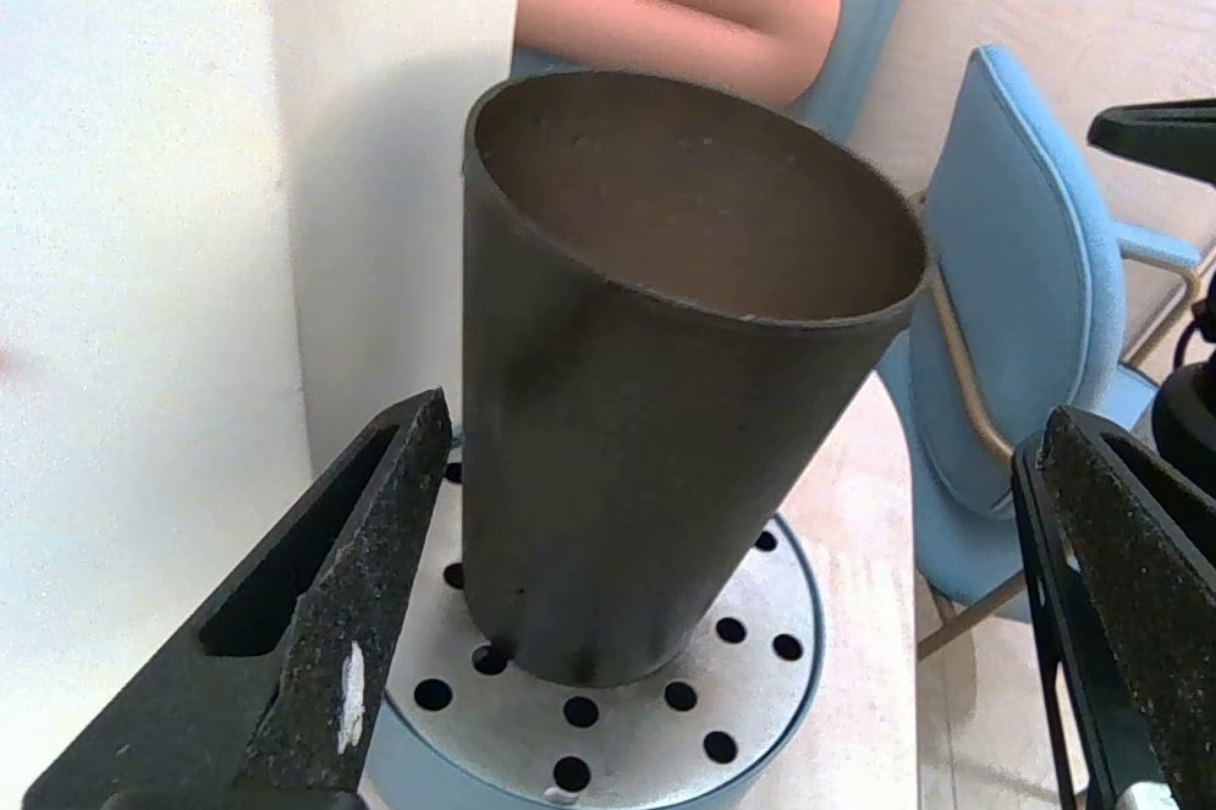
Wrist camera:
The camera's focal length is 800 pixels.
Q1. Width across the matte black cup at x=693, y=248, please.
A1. 2.6 inches.

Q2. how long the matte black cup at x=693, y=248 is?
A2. 4.3 inches.

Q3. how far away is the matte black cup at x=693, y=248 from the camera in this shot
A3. 6.3 inches.

